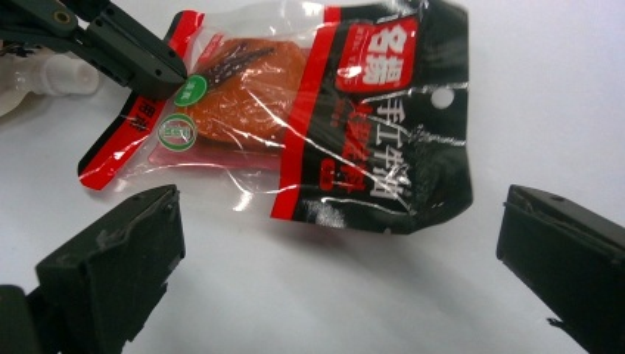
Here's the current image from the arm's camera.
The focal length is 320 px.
> which is nearer, point <392, 329> or point <522, 114>
point <392, 329>
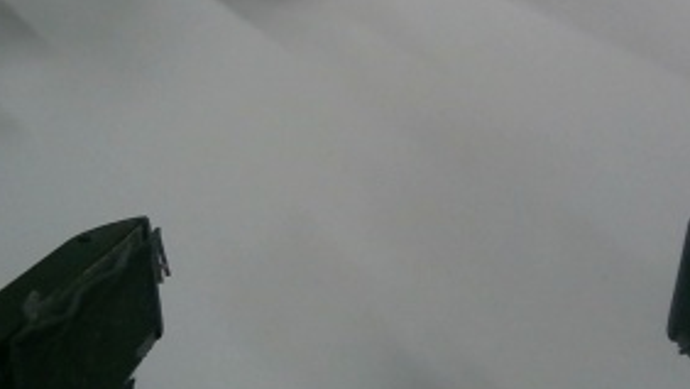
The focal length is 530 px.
> which is nearer, point <588, 199> or point <204, 30>
point <588, 199>
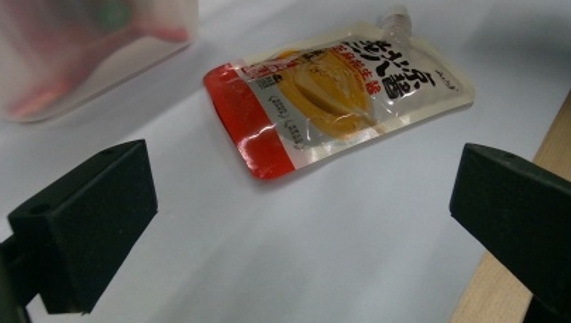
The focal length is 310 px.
> which is nearer, point <193, 27> or point <222, 299>
point <222, 299>
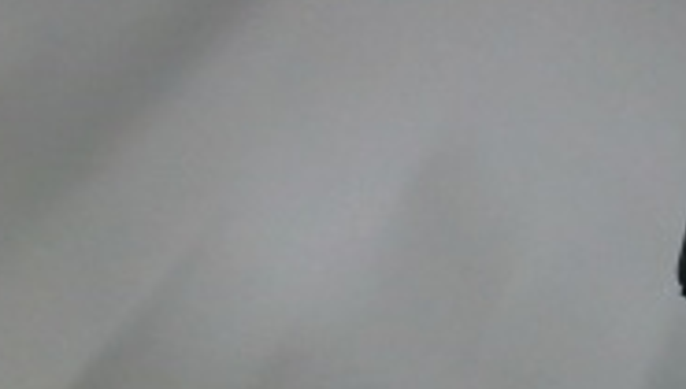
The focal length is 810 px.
> which is nearer, point <5, 16> or point <635, 387>
point <635, 387>
